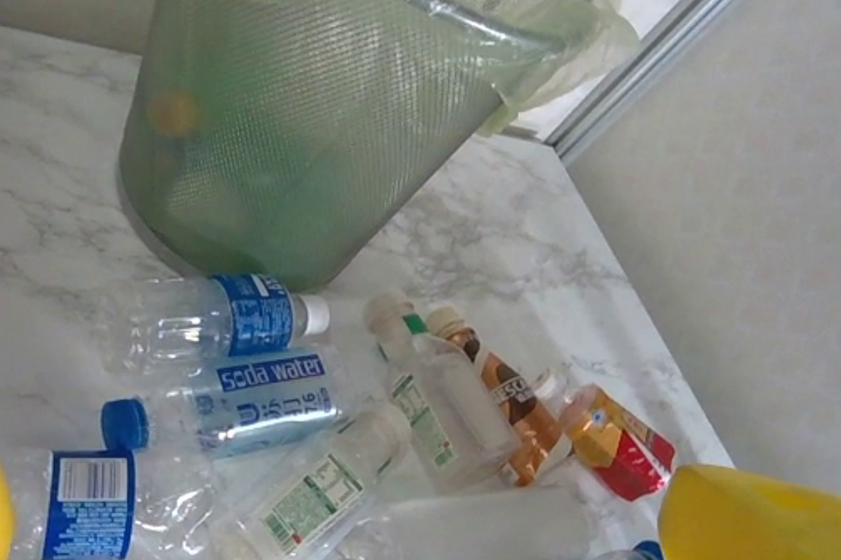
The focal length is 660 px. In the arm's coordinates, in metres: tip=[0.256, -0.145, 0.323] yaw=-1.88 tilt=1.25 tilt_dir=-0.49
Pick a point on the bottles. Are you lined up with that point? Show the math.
Bottles: at (298, 504)
Where the gripper would land if it went straight down: below the picture
Error right in the picture ≈ 0.111 m
Error up in the picture ≈ 0.105 m
Picture right, in the arm's axes = (cos(yaw), sin(yaw)) = (cos(-1.88), sin(-1.88)) = (-0.304, -0.953)
Picture up, in the arm's axes = (-sin(yaw), cos(yaw)) = (0.953, -0.304)
Move = error right × picture right + error up × picture up = 0.111 × (-0.304, -0.953) + 0.105 × (0.953, -0.304) = (0.066, -0.138) m
Goal = tip + move = (0.256, -0.145) + (0.066, -0.138) = (0.322, -0.283) m
Distance to move = √(0.066² + (-0.138)²) = 0.153 m
Lined up (within 0.02 m)? 0.153 ≥ 0.02, so no
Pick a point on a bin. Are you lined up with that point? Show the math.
Bin: at (298, 111)
Where the gripper would land if it went straight down: below the picture
Error right in the picture ≈ 0.039 m
Error up in the picture ≈ 0.270 m
Picture right, in the arm's axes = (cos(yaw), sin(yaw)) = (cos(-1.88), sin(-1.88)) = (-0.304, -0.953)
Picture up, in the arm's axes = (-sin(yaw), cos(yaw)) = (0.953, -0.304)
Move = error right × picture right + error up × picture up = 0.039 × (-0.304, -0.953) + 0.270 × (0.953, -0.304) = (0.245, -0.119) m
Goal = tip + move = (0.256, -0.145) + (0.245, -0.119) = (0.501, -0.264) m
Distance to move = √(0.245² + (-0.119)²) = 0.272 m
Lined up (within 0.02 m)? 0.272 ≥ 0.02, so no
